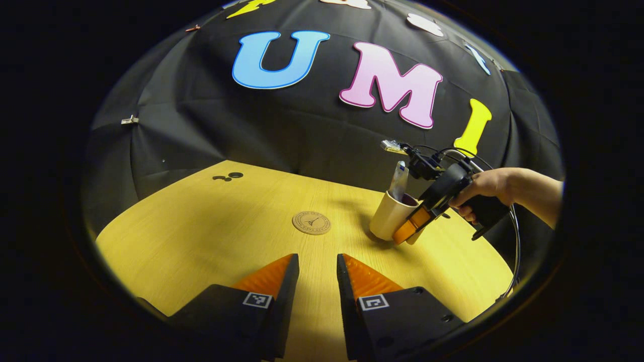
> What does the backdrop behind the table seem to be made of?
It seems to be made of black cloth.
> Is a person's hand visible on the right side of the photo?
Yes, it is.
> Is the spot at (400, 180) nearer the camera than the wooden table at (201, 236), or is it the reverse? Use a full sentence.
Comparing the spot at (400, 180) and the wooden table at (201, 236), the smaller distance from the camera belongs to the wooden table.
> how far away is the wooden table at (201, 236) from the spot at (400, 180)
Use a full sentence.
As the crow flies, the spot at (400, 180) to the wooden table at (201, 236) is 41 cm.
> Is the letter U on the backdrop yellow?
No, it's blue.
